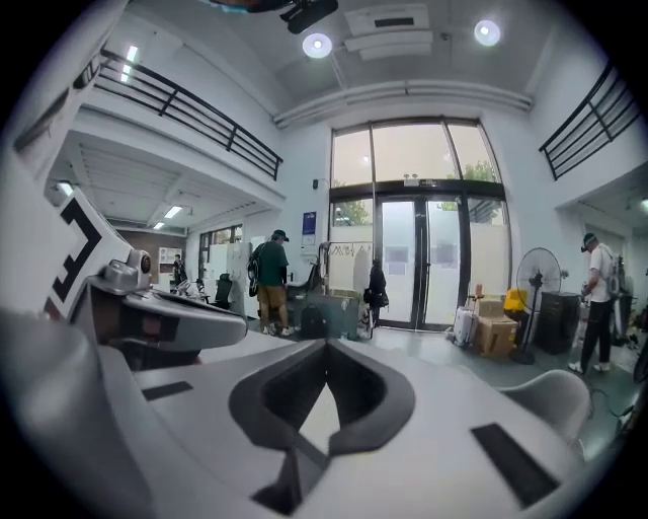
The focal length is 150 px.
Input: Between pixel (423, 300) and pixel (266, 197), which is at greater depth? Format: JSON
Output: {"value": "pixel (266, 197)"}
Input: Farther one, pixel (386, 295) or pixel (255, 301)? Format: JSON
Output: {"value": "pixel (255, 301)"}
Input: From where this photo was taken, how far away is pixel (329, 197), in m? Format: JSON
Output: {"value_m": 2.95}
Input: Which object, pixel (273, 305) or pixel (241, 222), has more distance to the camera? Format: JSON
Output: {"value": "pixel (241, 222)"}
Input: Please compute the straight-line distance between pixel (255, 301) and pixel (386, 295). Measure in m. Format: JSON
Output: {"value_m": 2.36}
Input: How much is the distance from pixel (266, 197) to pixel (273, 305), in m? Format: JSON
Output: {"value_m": 2.00}
